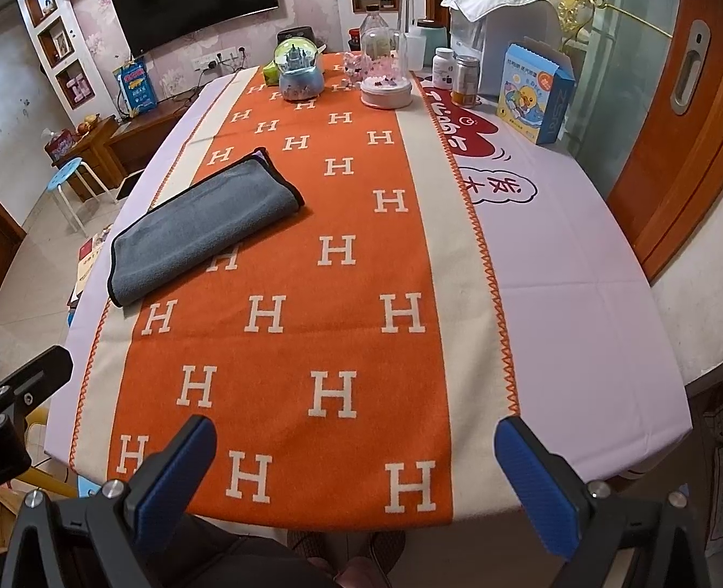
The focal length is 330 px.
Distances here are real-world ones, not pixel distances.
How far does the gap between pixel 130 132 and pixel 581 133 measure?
8.378ft

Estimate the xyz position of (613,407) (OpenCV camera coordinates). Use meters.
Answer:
(0.277, 0.116, 0.267)

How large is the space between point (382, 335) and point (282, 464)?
0.526 ft

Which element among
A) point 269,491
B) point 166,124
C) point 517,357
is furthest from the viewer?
point 166,124

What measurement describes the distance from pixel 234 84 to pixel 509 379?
102.7 centimetres

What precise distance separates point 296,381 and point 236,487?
122mm

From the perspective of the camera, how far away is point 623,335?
12.27 inches

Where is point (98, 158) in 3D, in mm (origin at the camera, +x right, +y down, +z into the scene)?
(-1885, -1038, 1685)

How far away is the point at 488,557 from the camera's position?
0.716 m

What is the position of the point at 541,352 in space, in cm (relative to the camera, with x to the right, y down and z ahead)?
(19.1, 5.9, 31.0)

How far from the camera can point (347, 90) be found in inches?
26.46

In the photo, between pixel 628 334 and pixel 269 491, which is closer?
pixel 269 491

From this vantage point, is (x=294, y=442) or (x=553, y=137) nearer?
(x=294, y=442)

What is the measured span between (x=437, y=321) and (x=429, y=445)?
0.128 meters

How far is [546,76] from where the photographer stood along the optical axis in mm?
413

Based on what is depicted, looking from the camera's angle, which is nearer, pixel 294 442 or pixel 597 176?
pixel 294 442

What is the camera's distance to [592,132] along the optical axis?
0.608 metres

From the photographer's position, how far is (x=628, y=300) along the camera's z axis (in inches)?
13.29

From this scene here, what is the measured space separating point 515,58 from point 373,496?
705mm

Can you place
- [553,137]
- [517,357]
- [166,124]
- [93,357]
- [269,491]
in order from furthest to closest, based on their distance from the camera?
[166,124]
[553,137]
[93,357]
[517,357]
[269,491]

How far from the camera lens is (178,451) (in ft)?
0.259

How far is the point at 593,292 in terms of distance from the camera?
1.136 ft

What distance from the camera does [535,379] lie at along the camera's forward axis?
29.5 centimetres
